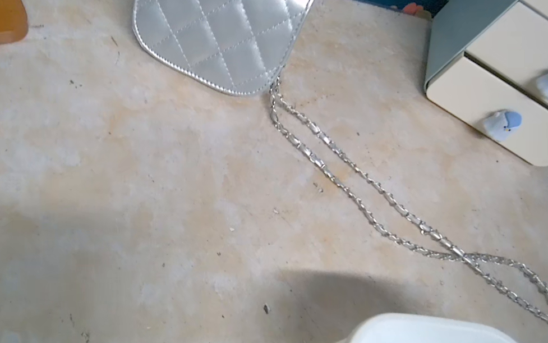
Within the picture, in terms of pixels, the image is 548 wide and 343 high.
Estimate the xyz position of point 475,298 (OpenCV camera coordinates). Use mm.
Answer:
(177, 111, 382)

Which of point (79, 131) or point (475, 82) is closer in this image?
point (79, 131)

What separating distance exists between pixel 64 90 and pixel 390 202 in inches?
12.11

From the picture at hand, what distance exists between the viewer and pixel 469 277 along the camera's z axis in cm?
39.1

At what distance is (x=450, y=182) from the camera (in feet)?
1.473

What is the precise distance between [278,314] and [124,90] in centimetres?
21.1

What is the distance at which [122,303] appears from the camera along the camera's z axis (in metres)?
0.224

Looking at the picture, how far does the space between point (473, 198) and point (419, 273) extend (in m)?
0.130

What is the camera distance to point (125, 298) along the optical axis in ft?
0.742

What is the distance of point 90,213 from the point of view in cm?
24.2

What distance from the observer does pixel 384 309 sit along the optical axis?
32.6cm

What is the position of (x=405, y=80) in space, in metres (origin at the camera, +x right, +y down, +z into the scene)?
(0.145, -0.095, 0.505)

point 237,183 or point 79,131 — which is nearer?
point 79,131

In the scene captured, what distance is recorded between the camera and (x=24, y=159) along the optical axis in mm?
238

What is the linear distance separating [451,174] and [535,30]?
0.452 feet

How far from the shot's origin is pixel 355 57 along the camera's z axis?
0.483 meters

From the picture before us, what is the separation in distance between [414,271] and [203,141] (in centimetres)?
21.5

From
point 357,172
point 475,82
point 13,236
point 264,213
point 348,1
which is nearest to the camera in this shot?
point 13,236

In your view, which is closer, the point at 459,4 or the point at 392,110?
the point at 392,110

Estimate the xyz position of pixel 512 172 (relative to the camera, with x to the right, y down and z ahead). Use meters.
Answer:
(0.264, 0.007, 0.513)

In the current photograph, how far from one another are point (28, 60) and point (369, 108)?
1.109 feet

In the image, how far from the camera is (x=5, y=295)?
192 mm

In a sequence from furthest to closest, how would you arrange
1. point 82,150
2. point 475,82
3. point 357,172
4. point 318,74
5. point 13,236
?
point 475,82 > point 318,74 > point 357,172 > point 82,150 > point 13,236
